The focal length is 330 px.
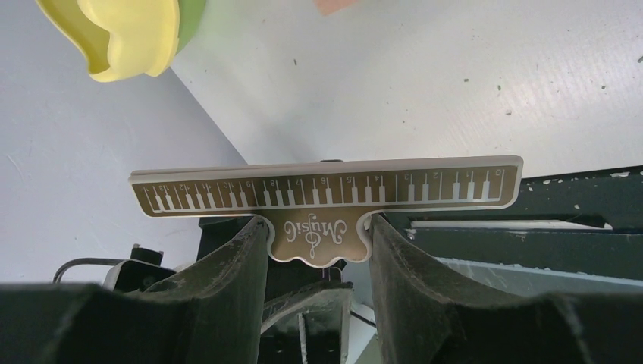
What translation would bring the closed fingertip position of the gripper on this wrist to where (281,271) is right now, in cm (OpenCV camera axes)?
(-2.7, 4.3, 7.1)

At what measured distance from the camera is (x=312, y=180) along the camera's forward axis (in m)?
0.12

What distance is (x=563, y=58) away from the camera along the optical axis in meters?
0.23

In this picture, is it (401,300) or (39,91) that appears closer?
(401,300)

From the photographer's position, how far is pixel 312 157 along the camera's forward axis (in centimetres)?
55.2

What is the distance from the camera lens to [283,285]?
0.21 meters

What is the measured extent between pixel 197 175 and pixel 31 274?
691mm

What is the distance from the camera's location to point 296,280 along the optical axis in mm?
218

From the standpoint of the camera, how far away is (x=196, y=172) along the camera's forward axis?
126mm

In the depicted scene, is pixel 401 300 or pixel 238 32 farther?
pixel 238 32

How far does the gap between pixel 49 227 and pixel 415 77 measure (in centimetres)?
69.9

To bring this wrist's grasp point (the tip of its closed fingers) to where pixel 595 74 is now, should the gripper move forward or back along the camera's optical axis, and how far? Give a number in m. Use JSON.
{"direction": "forward", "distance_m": 0.073}

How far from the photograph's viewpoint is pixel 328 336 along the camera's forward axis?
7.28 inches

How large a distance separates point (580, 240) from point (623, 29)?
19.5 cm

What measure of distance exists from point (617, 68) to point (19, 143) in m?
0.85

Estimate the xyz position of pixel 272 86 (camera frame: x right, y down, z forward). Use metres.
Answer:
(-0.078, -0.145, 0.491)

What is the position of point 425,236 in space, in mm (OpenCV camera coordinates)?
(148, 79, 478)

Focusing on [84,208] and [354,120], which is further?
[84,208]

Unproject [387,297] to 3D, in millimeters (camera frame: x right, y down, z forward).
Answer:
(20, 36, 102)

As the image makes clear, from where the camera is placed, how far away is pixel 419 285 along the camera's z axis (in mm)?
73

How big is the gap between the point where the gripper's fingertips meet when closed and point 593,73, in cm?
22.1

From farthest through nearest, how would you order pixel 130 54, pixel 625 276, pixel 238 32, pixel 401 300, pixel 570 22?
pixel 238 32 > pixel 130 54 > pixel 625 276 > pixel 570 22 > pixel 401 300

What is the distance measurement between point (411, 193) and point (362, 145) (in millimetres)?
326

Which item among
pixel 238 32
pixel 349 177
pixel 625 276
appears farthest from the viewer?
pixel 238 32

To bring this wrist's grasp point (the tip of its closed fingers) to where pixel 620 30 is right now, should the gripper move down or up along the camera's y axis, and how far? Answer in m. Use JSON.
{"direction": "up", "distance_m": 0.111}

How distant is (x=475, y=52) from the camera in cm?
26.6

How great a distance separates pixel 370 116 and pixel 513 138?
15.9cm
